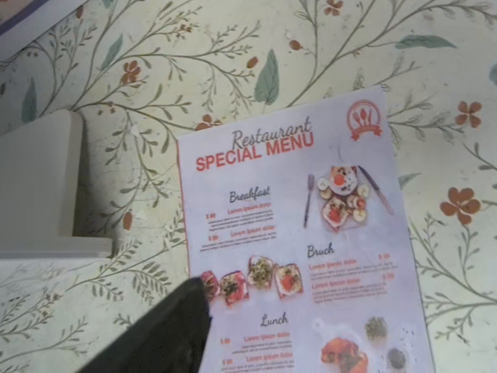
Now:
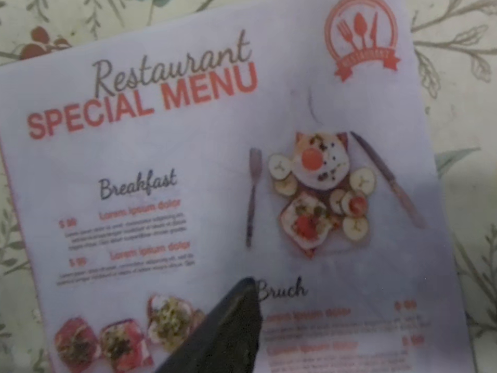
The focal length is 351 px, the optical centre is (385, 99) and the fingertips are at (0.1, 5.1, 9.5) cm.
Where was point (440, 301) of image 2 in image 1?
[402, 254]
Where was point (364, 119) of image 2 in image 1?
[364, 159]
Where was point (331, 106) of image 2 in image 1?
[349, 153]
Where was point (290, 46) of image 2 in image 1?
[330, 124]
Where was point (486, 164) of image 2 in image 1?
[424, 181]
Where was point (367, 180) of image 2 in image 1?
[366, 190]
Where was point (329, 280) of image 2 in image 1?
[346, 244]
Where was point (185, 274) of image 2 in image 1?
[270, 243]
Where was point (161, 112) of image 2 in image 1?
[265, 156]
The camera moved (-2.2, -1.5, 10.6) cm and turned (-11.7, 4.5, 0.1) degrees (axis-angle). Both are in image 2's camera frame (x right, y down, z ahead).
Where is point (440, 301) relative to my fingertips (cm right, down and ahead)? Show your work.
Match in image 1: (402, 254)
Lens distortion: small
Corrected for the turn = (402, 254) rotated by (11.7, -4.5, -0.1) degrees = (374, 174)
Shift in y = 174 - 301 = -127 px
Pixels from centre = 174 - 99 = 75 px
Depth = (focal length × move down - pixels from centre × move ahead) / shift = (351 × (-1.5) - 75 × 10.6) / (-127) = (-526.5 - 795) / (-127) = -1321.5 / (-127) = 10.4 cm
Right of the camera ≈ 1.7 cm
Down from the camera ≈ 5.6 cm
From the fingertips = (right, down, depth) - fingertips = (1.7, 5.6, 10.4) - (0.1, 5.1, 9.5) = (1.6, 0.5, 0.9) cm
Would the fingertips close on that exact spot? maybe
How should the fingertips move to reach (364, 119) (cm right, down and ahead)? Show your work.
Match in image 1: (364, 159)
Lens distortion: small, but non-square pixels can throw off triangulation
Estimated depth ≈ 10.1 cm
Right of the camera = (x - centre x) × depth / focal length = (364 - 385) × 10.1 / 351 = -0.6 cm
Down from the camera = (y - centre y) × depth / focal length = (119 - 99) × 10.1 / 351 = 0.6 cm
From the fingertips = (right, down, depth) - fingertips = (-0.6, 0.6, 10.1) - (0.1, 5.1, 9.5) = (-0.7, -4.5, 0.6) cm
Would the fingertips close on that exact spot? no
